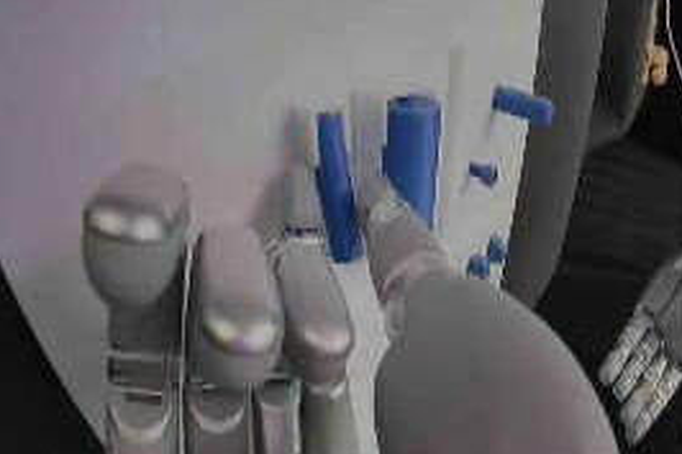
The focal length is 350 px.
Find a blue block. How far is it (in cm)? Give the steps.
Position in the image: (416, 150)
Endpoints: (383, 160), (437, 160)
Apparent span = 437 - 383 = 54 px
Physical span ~ 2.5 cm
Depth = focal length * physical span / apparent span = 350 * 2.5 / 54 = 16.2 cm
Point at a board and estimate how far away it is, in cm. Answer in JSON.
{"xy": [85, 47], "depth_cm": 7.6}
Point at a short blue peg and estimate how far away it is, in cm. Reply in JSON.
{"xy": [334, 175], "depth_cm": 14.1}
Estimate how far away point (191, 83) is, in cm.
10.4
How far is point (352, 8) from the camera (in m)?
0.136
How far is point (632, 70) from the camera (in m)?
1.035
